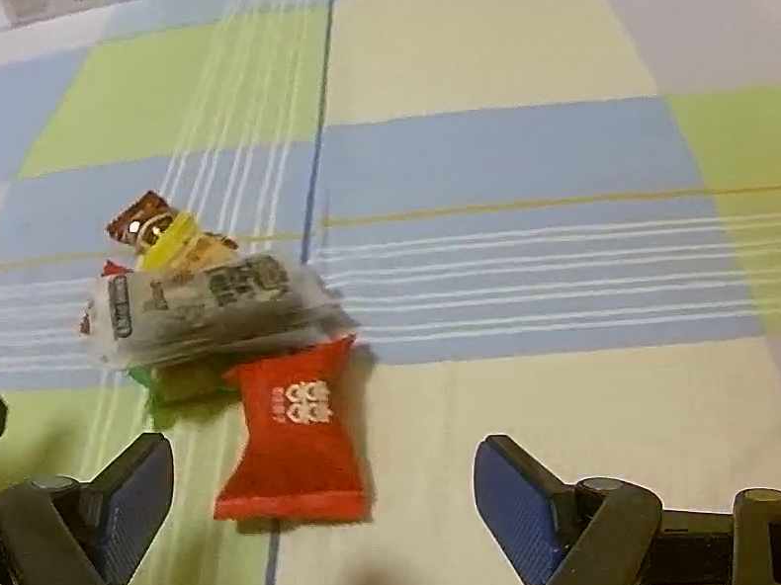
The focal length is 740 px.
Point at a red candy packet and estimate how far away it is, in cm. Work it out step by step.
Pixel: (300, 459)
Opposite edges: (290, 354), (290, 519)
Size in the image = 519 − 354 = 165 px
Actual size ≈ 5.5 cm
Distance = focal length × actual size ÷ size in the image = 740 × 5.5 ÷ 165 = 24.7 cm
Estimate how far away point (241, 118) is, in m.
0.399
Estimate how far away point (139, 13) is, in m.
0.527
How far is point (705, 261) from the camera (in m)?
0.259
